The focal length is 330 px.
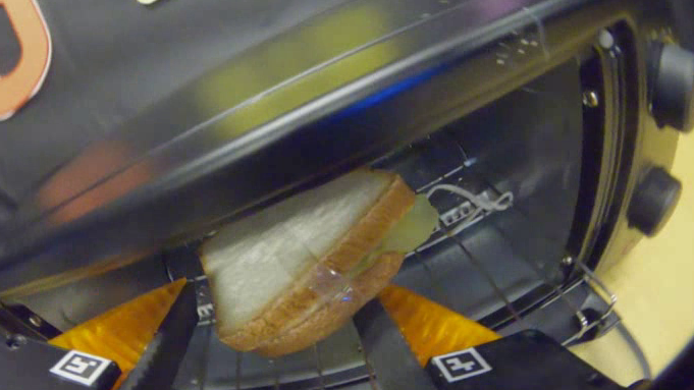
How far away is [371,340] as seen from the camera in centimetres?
11.8

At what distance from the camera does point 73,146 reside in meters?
0.42

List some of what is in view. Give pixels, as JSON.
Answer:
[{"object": "sandwich", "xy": [304, 266]}, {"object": "open toaster oven", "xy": [329, 77]}, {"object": "wire rack", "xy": [482, 271]}]

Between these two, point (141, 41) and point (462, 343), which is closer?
point (462, 343)

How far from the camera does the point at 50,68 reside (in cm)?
35.6

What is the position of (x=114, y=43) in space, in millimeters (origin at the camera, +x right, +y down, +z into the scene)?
(-353, -271, 375)

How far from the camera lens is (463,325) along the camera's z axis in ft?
0.35

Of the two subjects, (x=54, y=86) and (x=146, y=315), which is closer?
(x=146, y=315)

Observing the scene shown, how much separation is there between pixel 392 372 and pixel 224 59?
48.4cm

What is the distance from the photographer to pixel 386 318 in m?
0.12

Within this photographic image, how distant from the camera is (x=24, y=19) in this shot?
29.5 centimetres

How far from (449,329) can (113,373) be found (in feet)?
0.35

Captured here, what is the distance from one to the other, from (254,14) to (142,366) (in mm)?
501

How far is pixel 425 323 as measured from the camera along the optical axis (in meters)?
0.11

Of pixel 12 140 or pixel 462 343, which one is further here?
pixel 12 140

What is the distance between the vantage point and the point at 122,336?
8.7 centimetres

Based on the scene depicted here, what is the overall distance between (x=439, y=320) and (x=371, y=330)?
0.087ft

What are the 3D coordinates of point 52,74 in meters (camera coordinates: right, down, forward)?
(-0.487, -0.226, 0.362)
